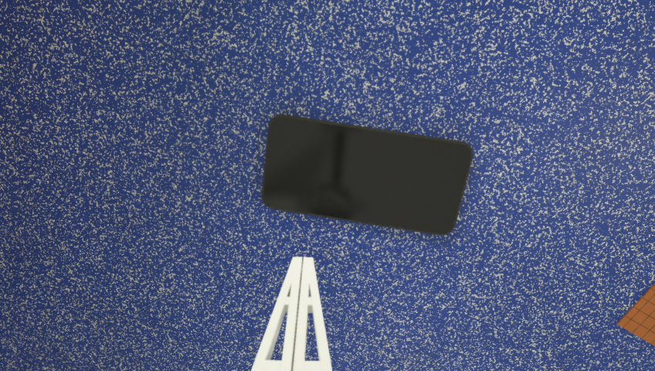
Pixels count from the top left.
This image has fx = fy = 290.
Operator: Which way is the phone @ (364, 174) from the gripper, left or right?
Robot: right
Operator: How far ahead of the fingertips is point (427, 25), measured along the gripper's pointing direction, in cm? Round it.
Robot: approximately 12 centimetres
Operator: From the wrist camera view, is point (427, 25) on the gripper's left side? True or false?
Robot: false
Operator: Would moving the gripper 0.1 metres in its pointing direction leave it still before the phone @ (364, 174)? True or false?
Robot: false
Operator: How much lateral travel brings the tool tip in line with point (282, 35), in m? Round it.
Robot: 0.02 metres left
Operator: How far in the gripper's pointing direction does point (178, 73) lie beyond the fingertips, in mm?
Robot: approximately 118 millimetres
